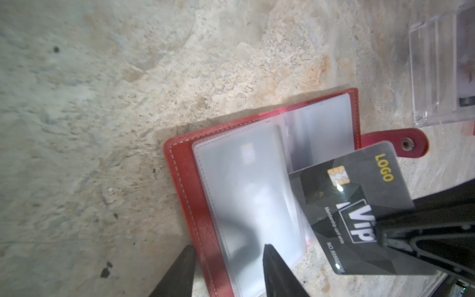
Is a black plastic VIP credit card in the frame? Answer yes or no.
Yes.

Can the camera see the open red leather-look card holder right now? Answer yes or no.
Yes.

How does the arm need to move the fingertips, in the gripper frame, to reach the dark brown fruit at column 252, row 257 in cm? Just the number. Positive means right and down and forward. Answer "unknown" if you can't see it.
unknown

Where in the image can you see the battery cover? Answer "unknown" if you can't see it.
unknown

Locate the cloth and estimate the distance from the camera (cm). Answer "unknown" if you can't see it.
unknown

